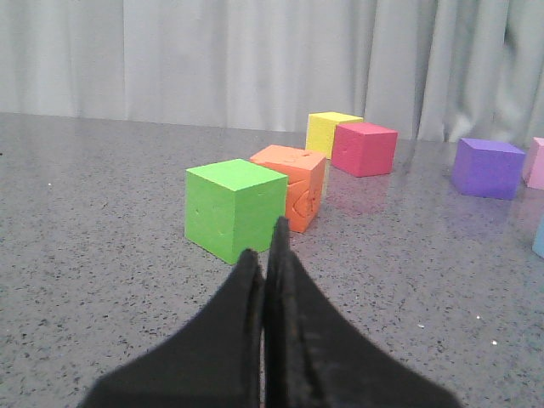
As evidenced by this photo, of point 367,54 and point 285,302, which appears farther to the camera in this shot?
point 367,54

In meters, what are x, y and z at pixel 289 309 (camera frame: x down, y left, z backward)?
(0.025, -0.003, -0.085)

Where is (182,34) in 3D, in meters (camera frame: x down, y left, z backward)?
(-0.262, 0.157, -0.729)

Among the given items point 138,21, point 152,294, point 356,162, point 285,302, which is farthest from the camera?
point 138,21

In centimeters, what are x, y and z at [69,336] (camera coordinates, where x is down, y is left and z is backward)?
(8.5, 11.5, -23.7)

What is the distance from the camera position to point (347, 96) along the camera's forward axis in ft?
2.56

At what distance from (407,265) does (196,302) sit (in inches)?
6.83

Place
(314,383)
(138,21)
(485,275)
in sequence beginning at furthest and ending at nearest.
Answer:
(138,21) > (485,275) > (314,383)

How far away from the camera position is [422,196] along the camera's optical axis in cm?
50.5

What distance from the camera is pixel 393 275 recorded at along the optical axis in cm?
32.6

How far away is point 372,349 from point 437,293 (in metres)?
0.26

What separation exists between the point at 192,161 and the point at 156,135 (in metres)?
0.15

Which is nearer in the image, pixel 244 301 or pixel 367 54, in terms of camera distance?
pixel 244 301

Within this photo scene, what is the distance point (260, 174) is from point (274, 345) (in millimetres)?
250

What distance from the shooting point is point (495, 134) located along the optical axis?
2.717 ft

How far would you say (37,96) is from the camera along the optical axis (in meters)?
0.75

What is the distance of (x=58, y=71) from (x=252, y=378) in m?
0.80

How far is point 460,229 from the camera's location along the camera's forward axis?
0.42m

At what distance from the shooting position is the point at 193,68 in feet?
2.46

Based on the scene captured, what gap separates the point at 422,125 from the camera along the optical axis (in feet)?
2.63

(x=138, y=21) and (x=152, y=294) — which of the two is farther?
(x=138, y=21)

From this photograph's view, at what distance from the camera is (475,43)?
0.76 metres

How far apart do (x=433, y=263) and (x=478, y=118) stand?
1.828 ft
